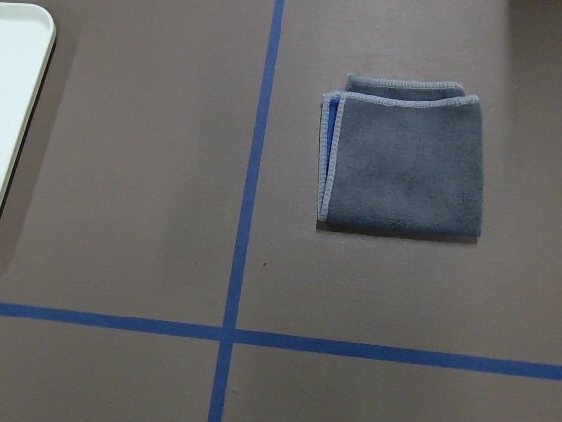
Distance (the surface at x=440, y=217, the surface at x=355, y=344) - 11.7 centimeters.
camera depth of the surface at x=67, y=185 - 39.1 centimeters.
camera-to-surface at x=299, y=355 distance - 33.8 centimeters.
